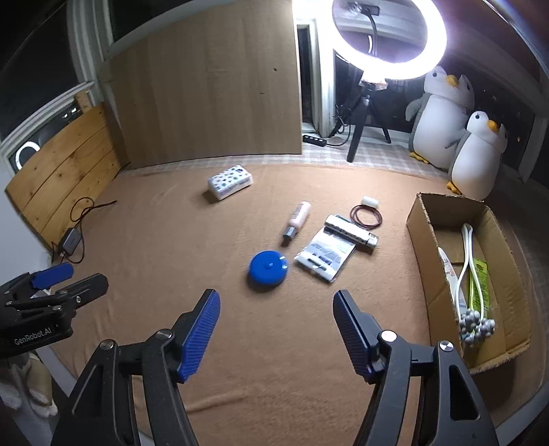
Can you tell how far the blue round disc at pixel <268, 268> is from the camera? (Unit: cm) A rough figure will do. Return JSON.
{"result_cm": 27}
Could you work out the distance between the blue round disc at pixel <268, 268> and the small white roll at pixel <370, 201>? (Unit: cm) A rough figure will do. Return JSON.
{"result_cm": 21}
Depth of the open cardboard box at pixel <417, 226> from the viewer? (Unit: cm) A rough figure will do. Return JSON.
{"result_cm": 26}
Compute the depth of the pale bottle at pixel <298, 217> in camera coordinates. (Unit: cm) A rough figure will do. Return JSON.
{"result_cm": 31}
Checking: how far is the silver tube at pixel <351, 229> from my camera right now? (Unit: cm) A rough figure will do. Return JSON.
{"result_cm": 29}
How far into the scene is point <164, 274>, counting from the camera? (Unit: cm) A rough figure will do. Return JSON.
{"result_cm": 29}
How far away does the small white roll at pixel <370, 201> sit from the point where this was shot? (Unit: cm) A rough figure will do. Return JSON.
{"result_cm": 33}
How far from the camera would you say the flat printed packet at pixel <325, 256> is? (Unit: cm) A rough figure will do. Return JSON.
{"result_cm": 28}
